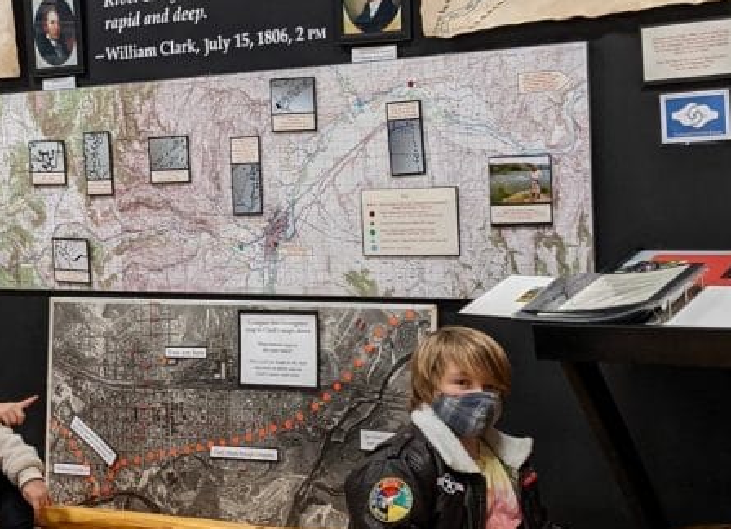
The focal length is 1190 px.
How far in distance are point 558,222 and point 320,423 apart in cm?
96

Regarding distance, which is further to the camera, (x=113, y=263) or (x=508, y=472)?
(x=113, y=263)

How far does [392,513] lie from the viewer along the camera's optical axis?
2437 mm

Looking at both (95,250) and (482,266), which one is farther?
(95,250)

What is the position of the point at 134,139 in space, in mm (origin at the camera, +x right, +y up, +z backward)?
(-769, 416, -3910)

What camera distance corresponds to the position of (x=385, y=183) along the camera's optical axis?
3.51 metres

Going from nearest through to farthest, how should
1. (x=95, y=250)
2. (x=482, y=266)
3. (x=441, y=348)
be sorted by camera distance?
(x=441, y=348)
(x=482, y=266)
(x=95, y=250)

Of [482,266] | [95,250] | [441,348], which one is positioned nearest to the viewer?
[441,348]

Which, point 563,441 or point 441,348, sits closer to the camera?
point 441,348

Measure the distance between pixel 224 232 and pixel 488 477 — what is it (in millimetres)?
1467

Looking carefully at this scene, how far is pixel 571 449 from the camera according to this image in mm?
3405

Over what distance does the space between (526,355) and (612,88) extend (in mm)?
789

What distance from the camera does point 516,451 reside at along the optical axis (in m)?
2.67

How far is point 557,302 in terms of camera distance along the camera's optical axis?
9.10 ft

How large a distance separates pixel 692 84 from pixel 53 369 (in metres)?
2.31

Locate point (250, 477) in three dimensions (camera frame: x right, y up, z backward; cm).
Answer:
(-36, -67, -375)

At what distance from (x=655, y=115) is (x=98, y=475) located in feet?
7.12

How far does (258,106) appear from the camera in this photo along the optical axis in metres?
3.68

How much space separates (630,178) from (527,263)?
0.36 metres

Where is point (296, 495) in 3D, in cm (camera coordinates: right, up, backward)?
(-21, -71, -368)

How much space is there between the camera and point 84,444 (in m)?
4.03

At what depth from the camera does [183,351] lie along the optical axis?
3.86 metres

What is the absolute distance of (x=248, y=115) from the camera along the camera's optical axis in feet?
12.1
